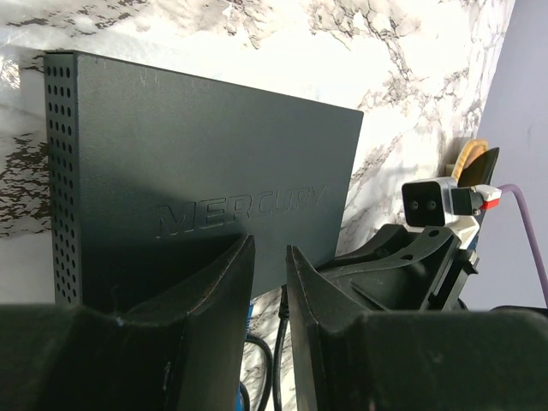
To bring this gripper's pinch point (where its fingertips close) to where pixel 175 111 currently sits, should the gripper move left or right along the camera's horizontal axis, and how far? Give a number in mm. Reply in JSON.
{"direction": "left", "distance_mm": 26}

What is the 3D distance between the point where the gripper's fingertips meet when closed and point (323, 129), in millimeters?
71

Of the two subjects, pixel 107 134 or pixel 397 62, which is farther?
pixel 397 62

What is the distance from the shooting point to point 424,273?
0.229 m

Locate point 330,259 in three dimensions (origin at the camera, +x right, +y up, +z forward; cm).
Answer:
(3.6, -3.4, 22.4)

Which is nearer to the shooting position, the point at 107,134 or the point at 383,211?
the point at 107,134

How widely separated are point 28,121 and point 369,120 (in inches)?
8.84

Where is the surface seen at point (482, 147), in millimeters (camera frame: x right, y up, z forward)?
(321, 96, 517)

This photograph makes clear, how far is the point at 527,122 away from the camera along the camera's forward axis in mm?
571

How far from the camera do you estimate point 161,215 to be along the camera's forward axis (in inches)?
4.44

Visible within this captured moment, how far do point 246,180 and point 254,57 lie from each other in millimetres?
63

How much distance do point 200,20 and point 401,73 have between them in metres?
0.209

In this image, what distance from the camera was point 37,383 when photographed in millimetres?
31

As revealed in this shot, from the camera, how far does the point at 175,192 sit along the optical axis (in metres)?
0.115

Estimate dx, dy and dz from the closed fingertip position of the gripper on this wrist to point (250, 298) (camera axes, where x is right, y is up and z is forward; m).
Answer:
(-0.006, -0.025, 0.015)

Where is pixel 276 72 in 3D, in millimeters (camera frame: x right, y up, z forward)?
(0, 70, 171)

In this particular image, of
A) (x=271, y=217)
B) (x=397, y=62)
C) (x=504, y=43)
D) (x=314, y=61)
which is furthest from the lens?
(x=504, y=43)

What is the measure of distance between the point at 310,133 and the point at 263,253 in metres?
0.063

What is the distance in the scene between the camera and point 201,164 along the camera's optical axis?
0.393ft

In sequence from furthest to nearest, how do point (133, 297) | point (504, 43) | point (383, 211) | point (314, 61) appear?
1. point (504, 43)
2. point (383, 211)
3. point (314, 61)
4. point (133, 297)

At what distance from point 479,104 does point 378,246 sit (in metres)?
0.420

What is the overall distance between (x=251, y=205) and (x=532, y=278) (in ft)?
2.170

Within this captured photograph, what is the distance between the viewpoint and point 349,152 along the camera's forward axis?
0.198 metres

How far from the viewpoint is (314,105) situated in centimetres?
16.1

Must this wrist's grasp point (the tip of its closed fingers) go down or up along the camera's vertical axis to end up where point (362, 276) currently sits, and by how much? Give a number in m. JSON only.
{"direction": "down", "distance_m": 0.024}

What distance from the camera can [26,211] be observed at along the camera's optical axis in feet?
0.344

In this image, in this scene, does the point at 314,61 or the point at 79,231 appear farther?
the point at 314,61
